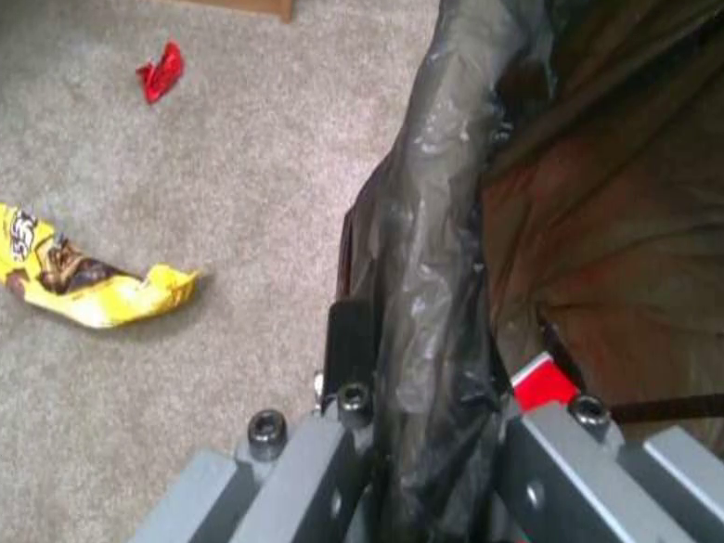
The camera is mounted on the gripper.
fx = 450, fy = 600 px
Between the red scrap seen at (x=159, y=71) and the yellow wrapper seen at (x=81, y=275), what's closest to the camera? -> The yellow wrapper is closer to the camera.
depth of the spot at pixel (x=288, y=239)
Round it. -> The camera is 48cm from the spot at pixel (x=288, y=239).
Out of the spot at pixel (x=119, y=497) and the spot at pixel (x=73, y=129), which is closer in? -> That would be the spot at pixel (x=119, y=497).
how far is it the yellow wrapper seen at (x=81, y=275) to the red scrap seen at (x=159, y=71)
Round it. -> Around 28cm, point to point.
